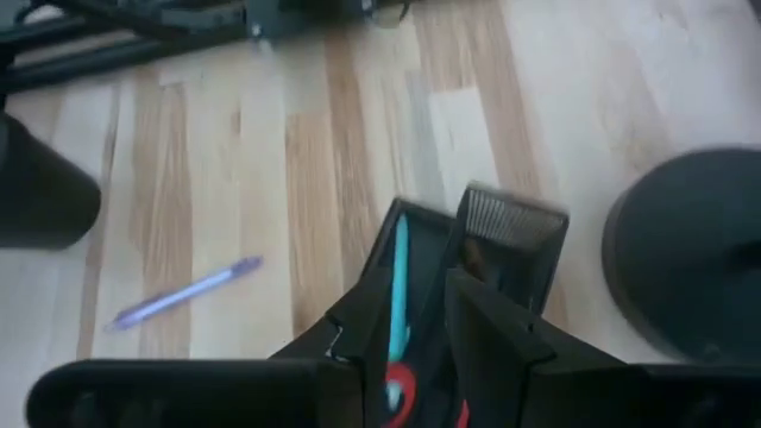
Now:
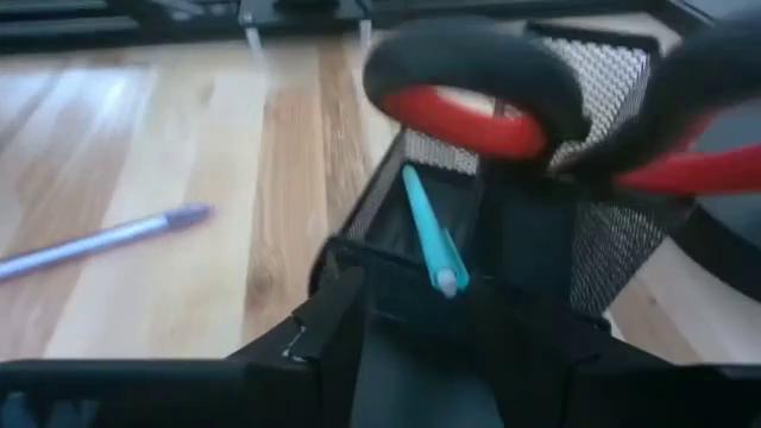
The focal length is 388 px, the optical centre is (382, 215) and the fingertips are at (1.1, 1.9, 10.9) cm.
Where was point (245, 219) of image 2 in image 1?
[285, 265]
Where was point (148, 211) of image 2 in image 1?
[218, 260]
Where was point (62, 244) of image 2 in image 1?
[177, 291]
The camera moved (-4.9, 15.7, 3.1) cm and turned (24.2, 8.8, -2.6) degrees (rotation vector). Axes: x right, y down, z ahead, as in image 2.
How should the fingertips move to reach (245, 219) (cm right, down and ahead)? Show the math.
In image 1: (285, 265)
Lens distortion: small
With the camera's turn undone = (285, 265) rotated by (-24.2, -8.8, 2.6) degrees = (188, 455)
Parallax in y = 455 - 219 = 236 px
Pixels from centre = 455 - 215 = 240 px
Depth = (focal length × move down - pixels from centre × move ahead) / parallax = (388 × 15.7 - 240 × 3.1) / 236 = (6091.6 - 744) / 236 = 5347.6 / 236 = 22.7 cm
Right of the camera = (x - centre x) × depth / focal length = (245 - 382) × 22.7 / 388 = -8.0 cm
Down from the camera = (y - centre y) × depth / focal length = (219 - 215) × 22.7 / 388 = 0.2 cm
From the fingertips = (right, down, depth) - fingertips = (-8.0, 0.2, 22.7) - (1.1, 1.9, 10.9) = (-9.1, -1.7, 11.8) cm
Between the fingers? no
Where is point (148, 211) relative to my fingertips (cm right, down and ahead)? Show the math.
In image 1: (218, 260)
Lens distortion: small
With the camera's turn undone = (218, 260) rotated by (-24.2, -8.8, 2.6) degrees = (100, 449)
Parallax in y = 449 - 211 = 238 px
Pixels from centre = 449 - 215 = 234 px
Depth = (focal length × move down - pixels from centre × move ahead) / parallax = (388 × 15.7 - 234 × 3.1) / 238 = (6091.6 - 725.4) / 238 = 5366.2 / 238 = 22.5 cm
Right of the camera ≈ -13.8 cm
Down from the camera ≈ -0.3 cm
From the fingertips = (right, down, depth) - fingertips = (-13.8, -0.3, 22.5) - (1.1, 1.9, 10.9) = (-14.9, -2.2, 11.6) cm
Between the fingers? no
